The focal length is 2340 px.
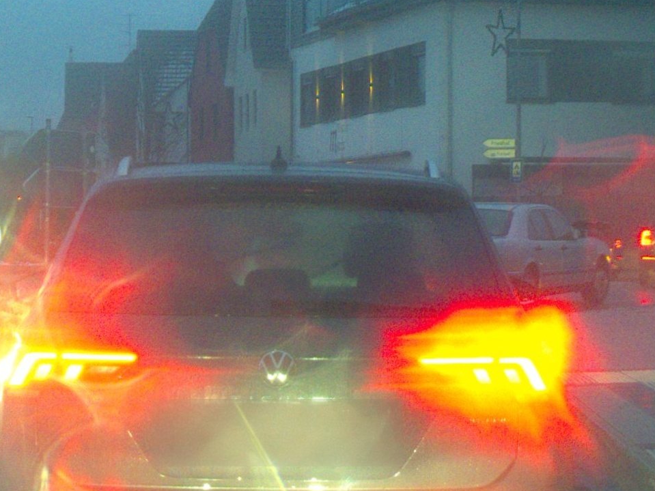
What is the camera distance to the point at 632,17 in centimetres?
6446

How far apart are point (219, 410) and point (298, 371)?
9.9 inches

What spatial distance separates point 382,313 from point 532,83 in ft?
190

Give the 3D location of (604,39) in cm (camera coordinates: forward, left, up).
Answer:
(6407, -752, 557)

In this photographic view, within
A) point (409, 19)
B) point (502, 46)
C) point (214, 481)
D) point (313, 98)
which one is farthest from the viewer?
point (313, 98)

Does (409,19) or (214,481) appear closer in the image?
(214,481)

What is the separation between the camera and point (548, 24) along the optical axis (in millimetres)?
63683

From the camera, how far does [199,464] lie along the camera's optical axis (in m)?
6.47

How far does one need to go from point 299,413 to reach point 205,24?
1135 mm

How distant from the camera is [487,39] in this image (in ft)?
208

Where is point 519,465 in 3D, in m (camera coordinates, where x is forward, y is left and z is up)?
(6.53, -0.53, -0.61)

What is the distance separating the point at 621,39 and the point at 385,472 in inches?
2312

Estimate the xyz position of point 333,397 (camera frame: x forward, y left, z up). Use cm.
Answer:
(651, -2, -42)

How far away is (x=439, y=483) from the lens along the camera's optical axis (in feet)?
21.4

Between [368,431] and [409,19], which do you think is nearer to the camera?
[368,431]

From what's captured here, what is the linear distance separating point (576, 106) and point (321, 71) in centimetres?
1473

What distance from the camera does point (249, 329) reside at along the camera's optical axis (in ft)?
21.3

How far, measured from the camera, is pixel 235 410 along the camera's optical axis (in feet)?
21.4

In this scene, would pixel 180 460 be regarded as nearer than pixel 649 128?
Yes

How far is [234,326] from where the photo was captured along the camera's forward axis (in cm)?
656

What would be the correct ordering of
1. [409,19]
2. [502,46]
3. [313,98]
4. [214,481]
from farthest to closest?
[313,98], [409,19], [502,46], [214,481]

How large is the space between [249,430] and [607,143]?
58.3 m

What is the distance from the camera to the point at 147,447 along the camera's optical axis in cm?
649
